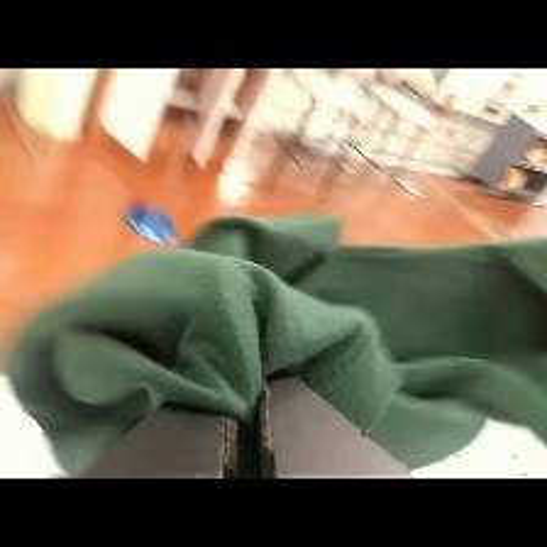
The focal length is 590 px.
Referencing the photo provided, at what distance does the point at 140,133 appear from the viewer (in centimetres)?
131.9

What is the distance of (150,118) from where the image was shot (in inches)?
51.17
